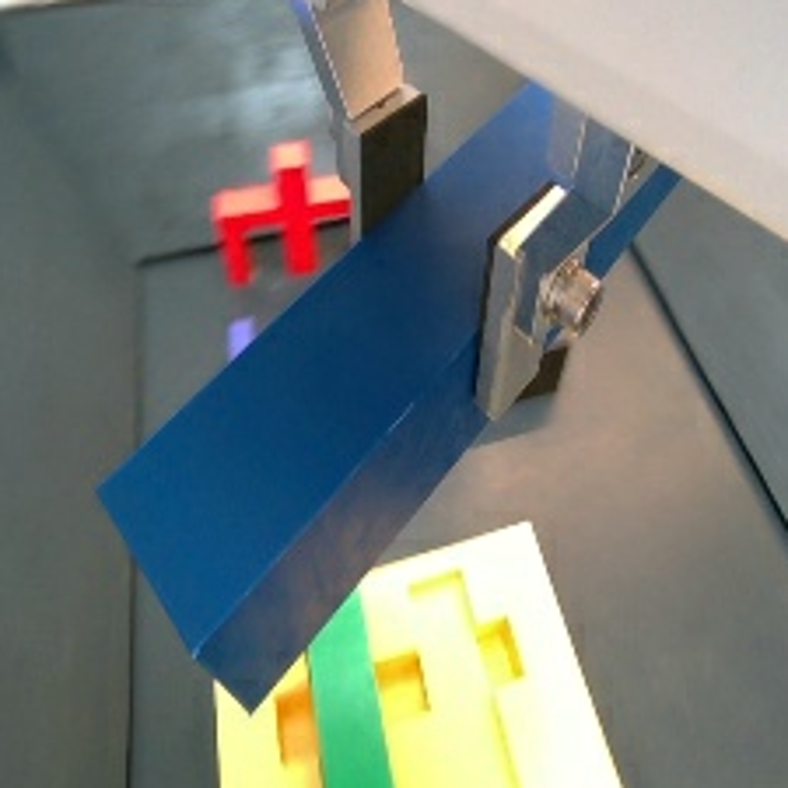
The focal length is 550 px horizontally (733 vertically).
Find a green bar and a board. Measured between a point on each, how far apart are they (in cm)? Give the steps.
Green bar: pixel (376, 768), depth ≈ 30.3 cm
Board: pixel (572, 768), depth ≈ 33.1 cm
Offset across the image ≈ 11.8 cm
Depth offset = 33.1 − 30.3 = 2.8 cm
Distance = √(offset across the image² + depth offset²) = √(11.8² + 2.8²) = 12.1 cm
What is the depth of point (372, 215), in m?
0.161
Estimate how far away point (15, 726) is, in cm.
32.6
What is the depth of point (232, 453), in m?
0.128
